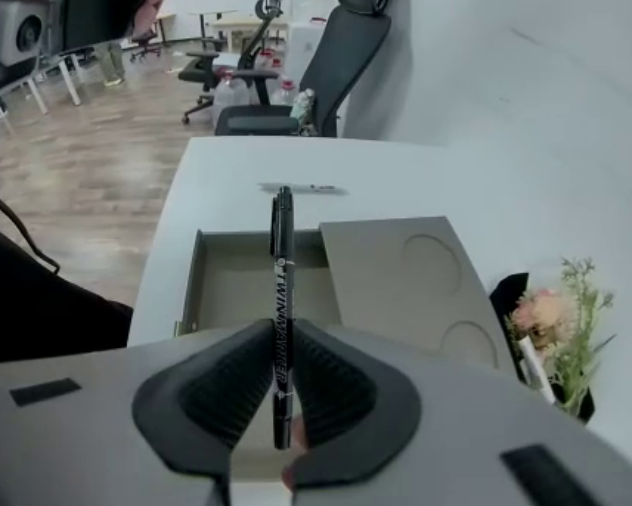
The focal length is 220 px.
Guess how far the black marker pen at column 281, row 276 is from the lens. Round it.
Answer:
Roughly 12 centimeters
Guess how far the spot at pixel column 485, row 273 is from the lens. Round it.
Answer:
Roughly 32 centimeters
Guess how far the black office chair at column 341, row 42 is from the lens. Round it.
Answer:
Roughly 66 centimeters
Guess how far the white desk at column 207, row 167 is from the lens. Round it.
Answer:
Roughly 32 centimeters
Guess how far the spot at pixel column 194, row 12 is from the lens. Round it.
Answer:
Roughly 203 centimeters
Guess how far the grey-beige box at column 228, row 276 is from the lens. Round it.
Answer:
Roughly 25 centimeters
